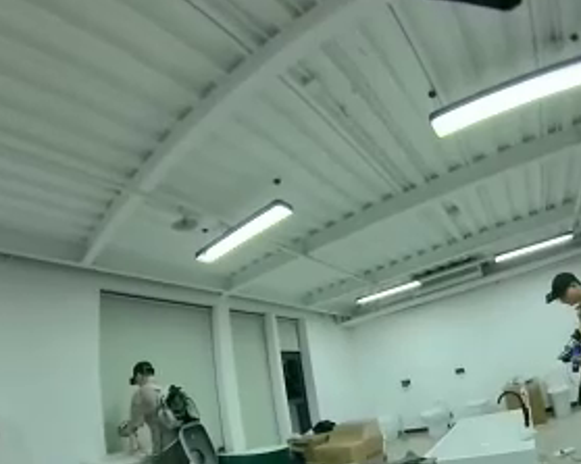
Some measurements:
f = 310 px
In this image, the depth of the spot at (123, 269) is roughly 3.38m.
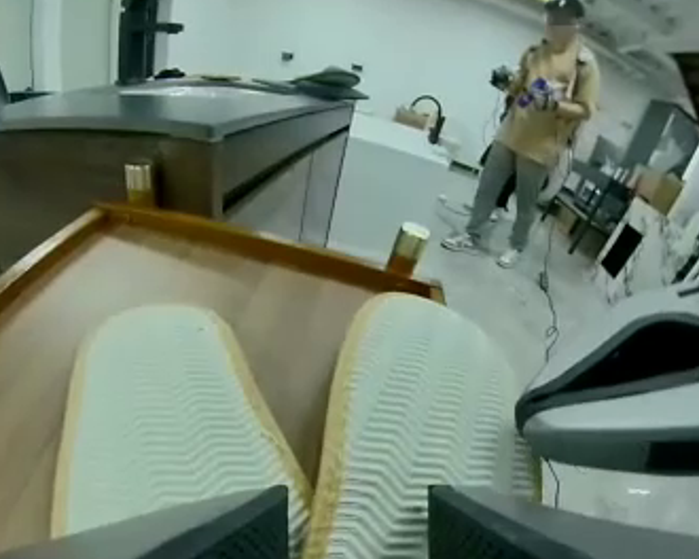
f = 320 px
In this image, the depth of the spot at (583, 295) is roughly 2.16m.
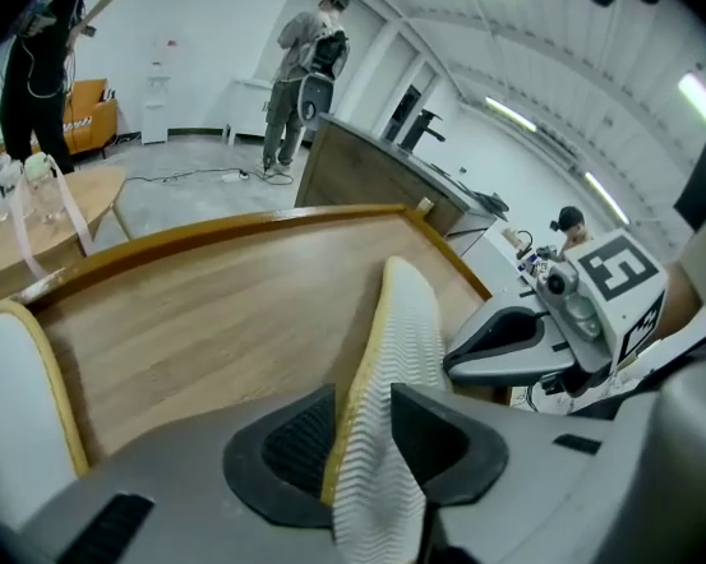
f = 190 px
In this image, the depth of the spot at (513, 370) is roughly 0.11m.
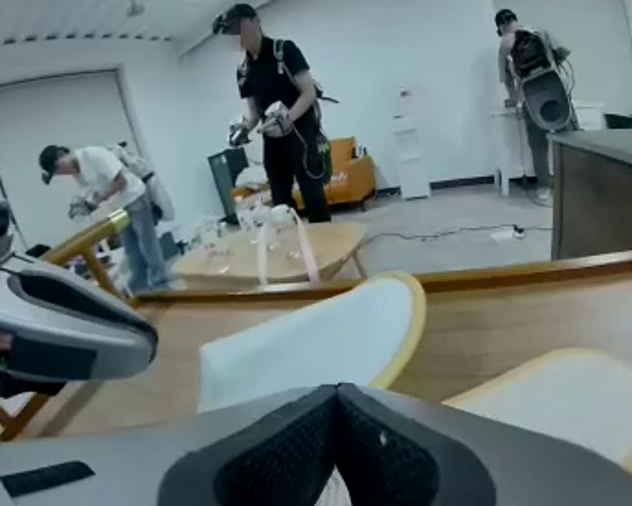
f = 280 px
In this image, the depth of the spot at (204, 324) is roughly 0.30m.
